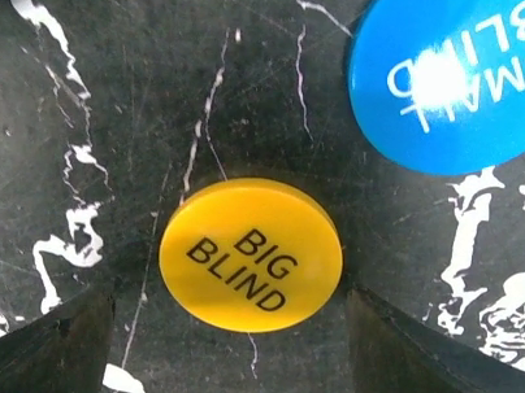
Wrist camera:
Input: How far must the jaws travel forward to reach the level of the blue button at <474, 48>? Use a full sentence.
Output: In the gripper's forward direction, the gap from the tips to the blue button at <474, 48> measures 1.5 cm.
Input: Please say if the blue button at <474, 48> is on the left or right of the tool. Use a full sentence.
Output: The blue button at <474, 48> lies to the gripper's right.
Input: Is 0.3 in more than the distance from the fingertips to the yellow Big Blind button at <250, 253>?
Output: no
